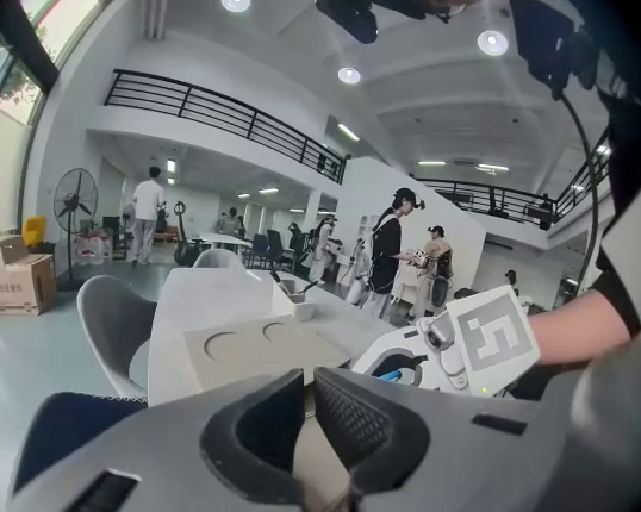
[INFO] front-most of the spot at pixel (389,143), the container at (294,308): the container at (294,308)
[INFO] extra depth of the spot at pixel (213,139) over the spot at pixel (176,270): 2.14 metres
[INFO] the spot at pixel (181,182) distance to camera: 5.02 metres
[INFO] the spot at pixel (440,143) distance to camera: 5.32 metres
